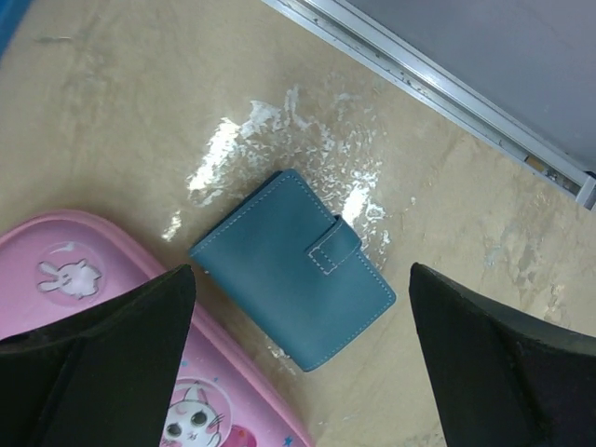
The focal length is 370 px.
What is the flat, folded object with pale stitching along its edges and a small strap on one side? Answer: It appears to be a wallet with a strap closure.
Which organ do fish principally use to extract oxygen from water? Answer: Their gills
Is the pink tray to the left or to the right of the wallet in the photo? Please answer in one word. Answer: Left
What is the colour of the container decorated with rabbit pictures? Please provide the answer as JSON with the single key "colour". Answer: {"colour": "pink"}
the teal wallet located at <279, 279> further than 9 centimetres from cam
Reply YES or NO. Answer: YES
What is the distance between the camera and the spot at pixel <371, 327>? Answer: about 24.8 centimetres
